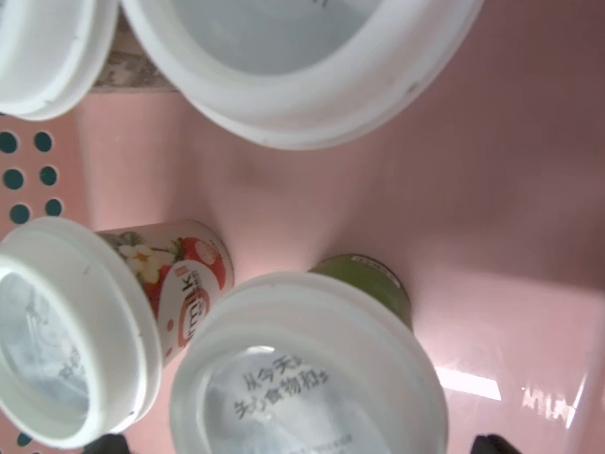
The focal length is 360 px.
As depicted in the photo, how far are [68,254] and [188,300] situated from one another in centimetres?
4.2

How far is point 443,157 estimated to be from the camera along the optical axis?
132 millimetres

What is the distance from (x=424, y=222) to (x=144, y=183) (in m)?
0.133

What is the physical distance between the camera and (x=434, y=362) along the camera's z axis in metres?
0.146

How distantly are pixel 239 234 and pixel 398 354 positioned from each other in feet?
0.345

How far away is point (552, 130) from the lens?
0.392 feet

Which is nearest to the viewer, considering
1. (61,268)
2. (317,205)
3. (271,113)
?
(271,113)

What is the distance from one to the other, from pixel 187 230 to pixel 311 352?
96mm

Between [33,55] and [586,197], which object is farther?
[586,197]

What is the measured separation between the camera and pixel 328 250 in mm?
154

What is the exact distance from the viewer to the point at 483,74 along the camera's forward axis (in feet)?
0.406

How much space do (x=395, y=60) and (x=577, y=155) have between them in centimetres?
8.8

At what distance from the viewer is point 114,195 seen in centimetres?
18.8

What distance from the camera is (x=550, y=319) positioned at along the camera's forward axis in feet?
0.421

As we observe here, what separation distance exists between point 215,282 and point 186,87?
93 mm

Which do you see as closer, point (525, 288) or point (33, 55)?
point (33, 55)

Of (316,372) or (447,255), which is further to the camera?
(447,255)

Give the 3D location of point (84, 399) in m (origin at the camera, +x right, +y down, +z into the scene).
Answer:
(-0.072, 0.053, 0.114)

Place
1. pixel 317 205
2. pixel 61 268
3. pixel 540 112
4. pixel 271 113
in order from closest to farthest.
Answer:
pixel 271 113 → pixel 61 268 → pixel 540 112 → pixel 317 205

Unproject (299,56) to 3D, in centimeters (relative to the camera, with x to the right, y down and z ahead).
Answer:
(-0.1, -2.9, 6.9)

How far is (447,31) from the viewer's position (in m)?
0.065

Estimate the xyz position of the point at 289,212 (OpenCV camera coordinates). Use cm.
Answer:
(-0.6, -0.5, 15.7)

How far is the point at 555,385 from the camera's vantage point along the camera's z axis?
13.1cm
